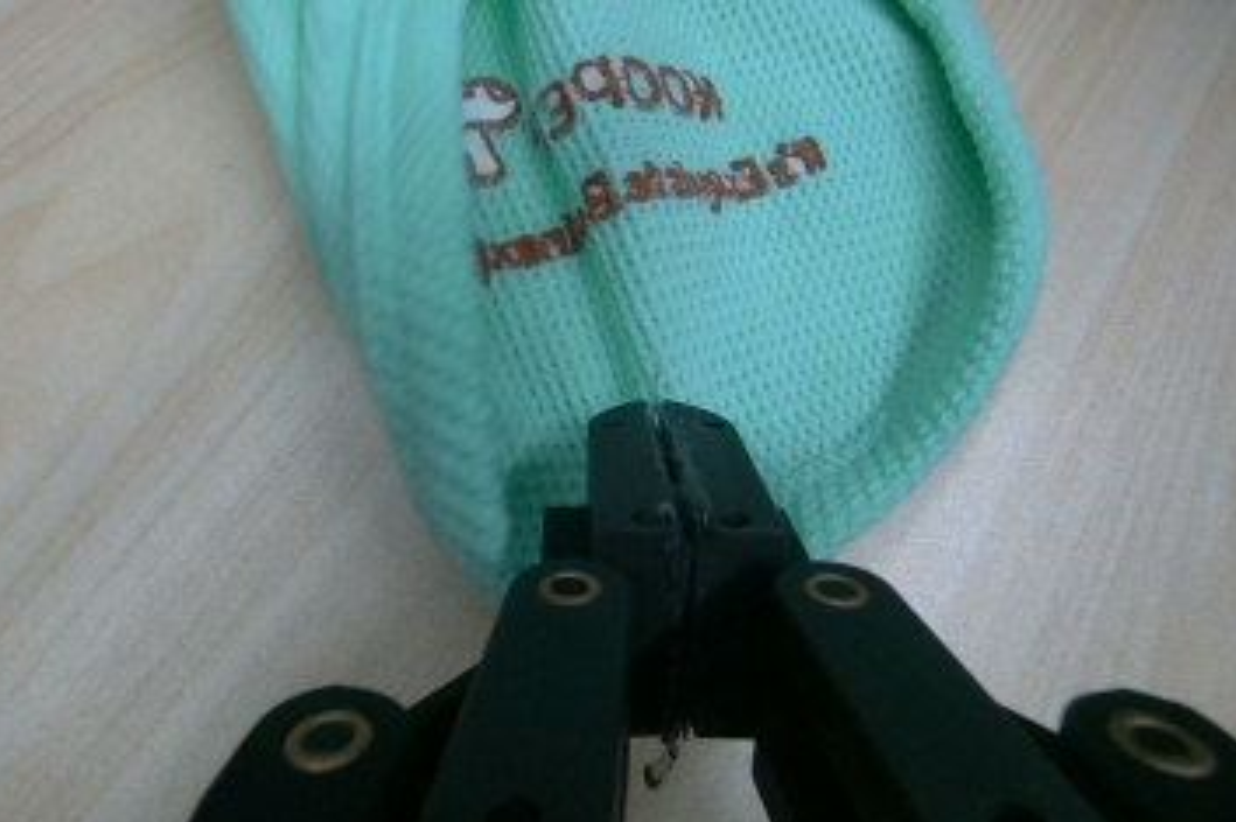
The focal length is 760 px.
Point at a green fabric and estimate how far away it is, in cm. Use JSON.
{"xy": [733, 236], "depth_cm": 10.6}
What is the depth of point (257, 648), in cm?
10.5
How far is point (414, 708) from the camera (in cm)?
6.1
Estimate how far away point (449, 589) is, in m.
0.106
